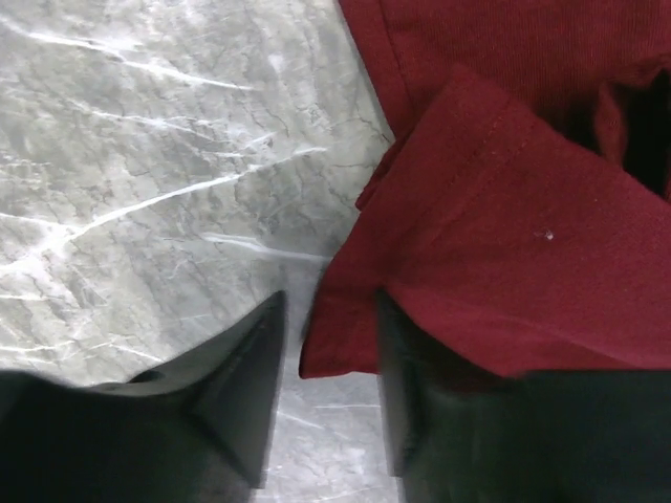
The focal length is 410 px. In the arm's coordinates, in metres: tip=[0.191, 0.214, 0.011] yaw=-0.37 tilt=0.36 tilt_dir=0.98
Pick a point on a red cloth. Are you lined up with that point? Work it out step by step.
Red cloth: at (520, 246)
Going straight down, the gripper lands at: (329, 300)
Error right in the picture ≈ 0.046 m
Error up in the picture ≈ 0.041 m
Picture right, in the arm's axes = (cos(yaw), sin(yaw)) = (cos(-0.37), sin(-0.37)) = (0.932, -0.362)
Picture up, in the arm's axes = (-sin(yaw), cos(yaw)) = (0.362, 0.932)
Move = error right × picture right + error up × picture up = 0.046 × (0.932, -0.362) + 0.041 × (0.362, 0.932) = (0.058, 0.022) m
Target = tip + move = (0.191, 0.214) + (0.058, 0.022) = (0.249, 0.236) m
Length of the move = √(0.058² + 0.022²) = 0.062 m
Lined up (within 0.02 m)? 0.062 ≥ 0.02, so no
